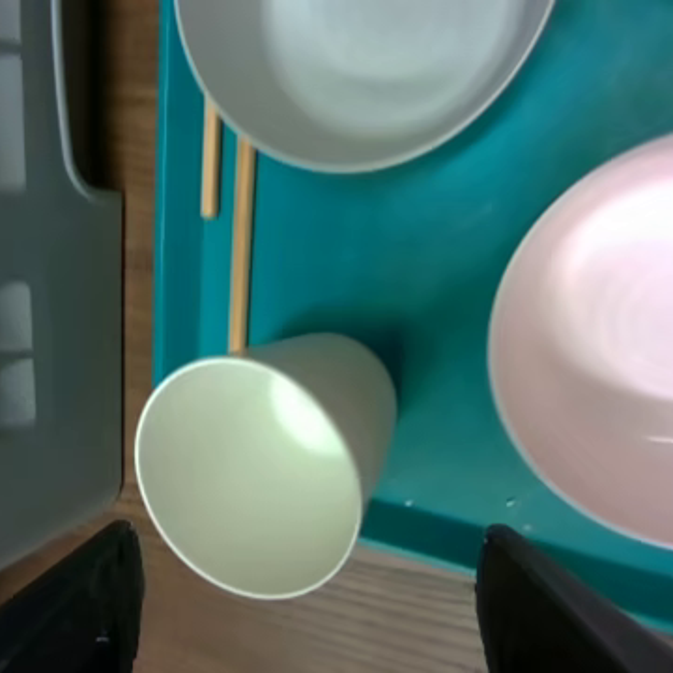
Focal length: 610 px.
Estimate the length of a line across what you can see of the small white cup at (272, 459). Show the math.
Physical size ≈ 7.5 cm
Edge pixels: (142, 416), (371, 492)
Size in the image = √((371 - 142)² + (492 - 416)²) = 241 px
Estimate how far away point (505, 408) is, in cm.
18.3
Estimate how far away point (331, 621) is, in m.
0.29
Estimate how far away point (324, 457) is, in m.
0.25
